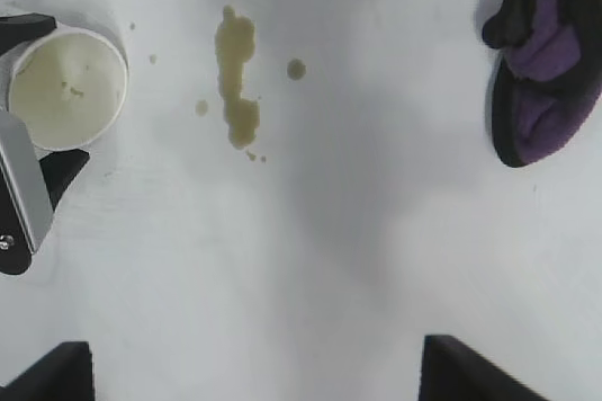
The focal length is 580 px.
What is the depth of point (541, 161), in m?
0.27
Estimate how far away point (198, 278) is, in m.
0.41
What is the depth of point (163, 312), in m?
0.43
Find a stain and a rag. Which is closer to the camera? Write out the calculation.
Stain: pixel (240, 88), depth ≈ 36.2 cm
Rag: pixel (546, 67), depth ≈ 22.5 cm
Comparison: 22.5 < 36.2
Answer: rag
